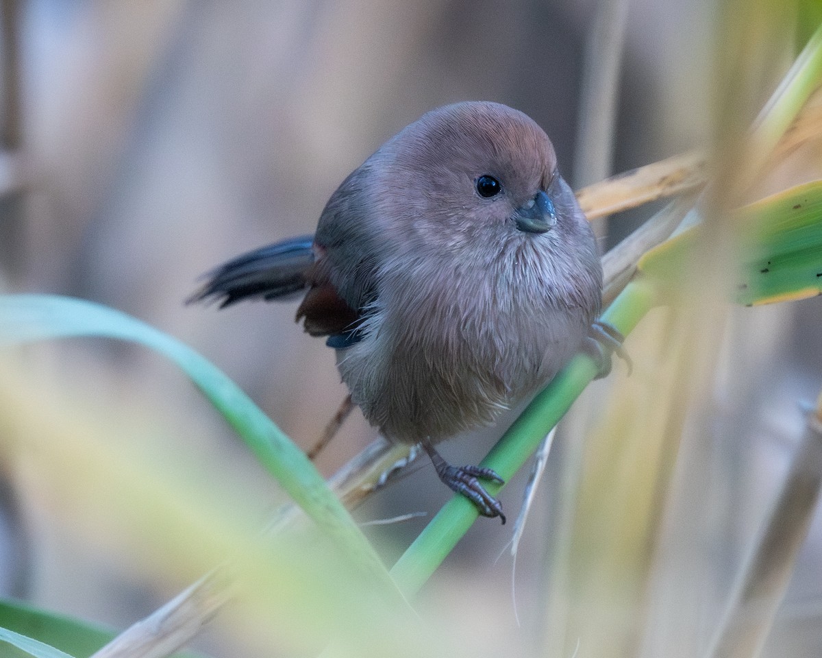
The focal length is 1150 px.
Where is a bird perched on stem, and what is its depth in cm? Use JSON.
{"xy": [441, 279], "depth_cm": 22.1}
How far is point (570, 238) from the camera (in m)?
0.224
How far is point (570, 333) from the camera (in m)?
0.218
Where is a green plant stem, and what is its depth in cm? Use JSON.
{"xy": [517, 445], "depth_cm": 18.3}
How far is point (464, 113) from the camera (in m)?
0.222
